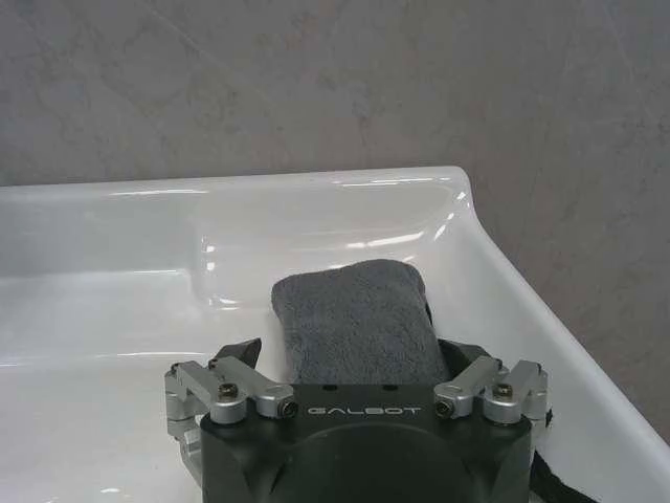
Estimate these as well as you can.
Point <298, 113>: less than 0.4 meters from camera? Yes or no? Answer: Yes
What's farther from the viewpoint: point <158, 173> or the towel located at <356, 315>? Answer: point <158, 173>
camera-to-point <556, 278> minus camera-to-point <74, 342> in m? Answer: 0.150
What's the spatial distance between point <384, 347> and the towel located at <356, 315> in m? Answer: 0.027
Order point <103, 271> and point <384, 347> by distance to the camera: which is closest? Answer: point <384, 347>
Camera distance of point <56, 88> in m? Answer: 0.282
